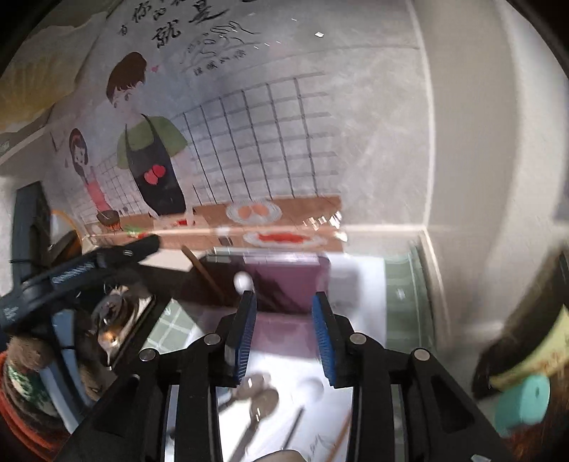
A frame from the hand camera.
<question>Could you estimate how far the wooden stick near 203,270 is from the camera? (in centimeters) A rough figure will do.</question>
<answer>About 28 cm.</answer>
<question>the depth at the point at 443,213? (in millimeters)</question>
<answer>About 234 mm.</answer>
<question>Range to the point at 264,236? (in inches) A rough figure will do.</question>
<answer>About 17 in.</answer>
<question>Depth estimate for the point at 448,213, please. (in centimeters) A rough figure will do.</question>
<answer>About 22 cm.</answer>
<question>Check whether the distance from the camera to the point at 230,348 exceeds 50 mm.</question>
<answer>Yep.</answer>
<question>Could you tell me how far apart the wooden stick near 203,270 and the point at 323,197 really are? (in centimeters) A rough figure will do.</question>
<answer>About 22 cm.</answer>
